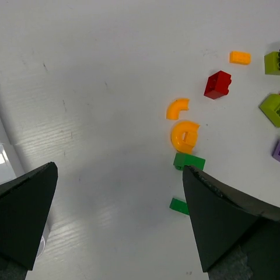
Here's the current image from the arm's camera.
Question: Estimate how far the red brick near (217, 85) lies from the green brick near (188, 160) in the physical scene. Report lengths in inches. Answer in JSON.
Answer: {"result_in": 4.6}

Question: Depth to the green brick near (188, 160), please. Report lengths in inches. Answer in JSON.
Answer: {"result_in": 12.2}

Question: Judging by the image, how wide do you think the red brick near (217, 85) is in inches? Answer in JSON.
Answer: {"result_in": 1.3}

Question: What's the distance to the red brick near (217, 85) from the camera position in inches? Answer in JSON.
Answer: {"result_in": 12.7}

